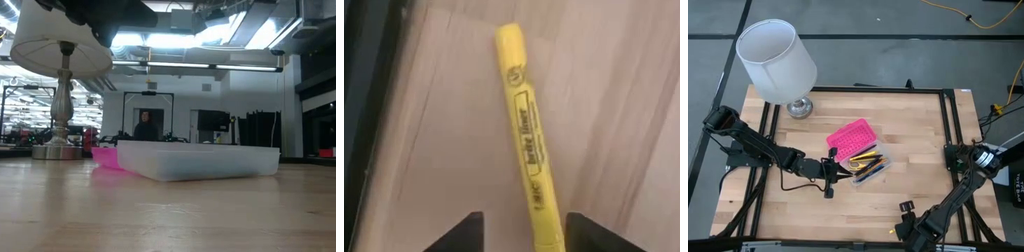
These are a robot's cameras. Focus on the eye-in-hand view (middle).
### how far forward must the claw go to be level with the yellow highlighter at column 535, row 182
approximately 0.008 m

